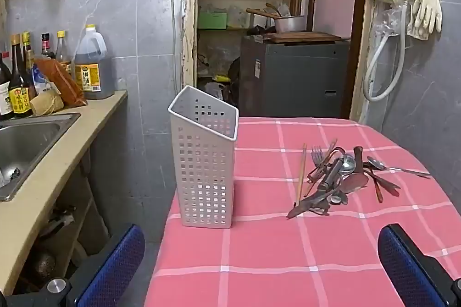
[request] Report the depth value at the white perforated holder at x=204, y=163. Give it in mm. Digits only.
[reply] 327
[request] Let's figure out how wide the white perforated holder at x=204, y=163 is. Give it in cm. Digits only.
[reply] 7
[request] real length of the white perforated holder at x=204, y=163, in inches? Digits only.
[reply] 8
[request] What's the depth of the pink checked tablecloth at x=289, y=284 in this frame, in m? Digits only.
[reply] 0.28
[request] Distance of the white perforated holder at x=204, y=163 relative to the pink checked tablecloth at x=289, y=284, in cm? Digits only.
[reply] 17
